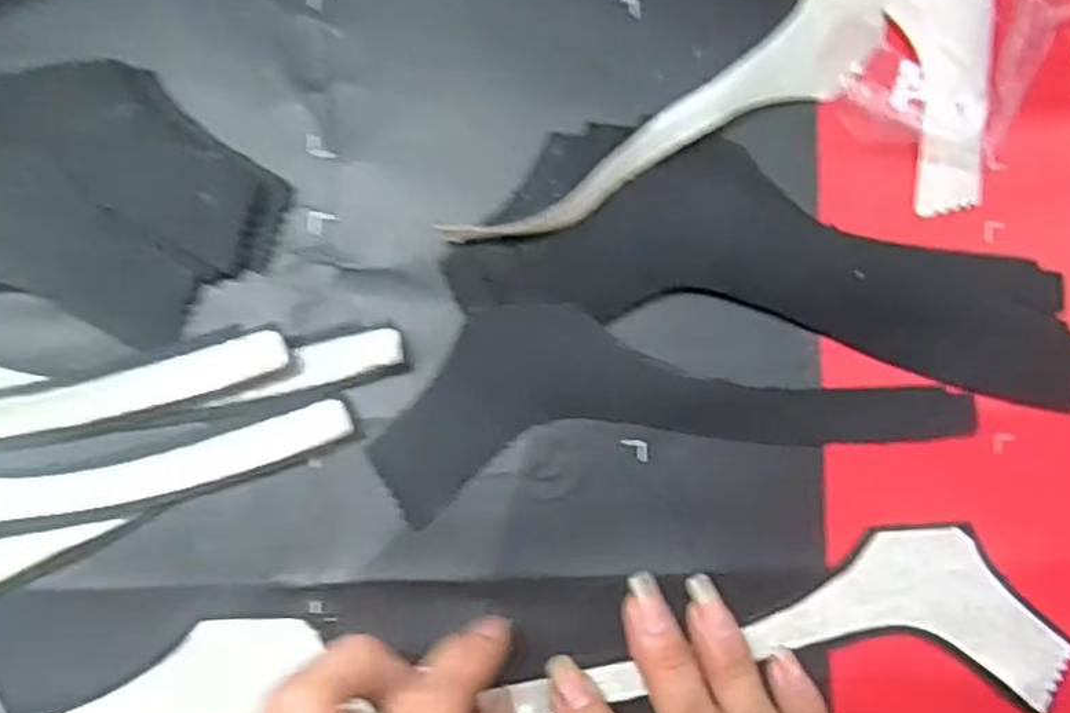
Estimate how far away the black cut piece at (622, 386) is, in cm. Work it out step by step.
Edge pixels: (392, 497), (971, 401)
Actual size ≈ 18.4 cm
Apparent size = √((971 − 392)² + (497 − 401)²) = 587 px
Focal length ≈ 890 px
Depth = focal length × actual size ÷ apparent size = 890 × 18.4 ÷ 587 = 27.9 cm
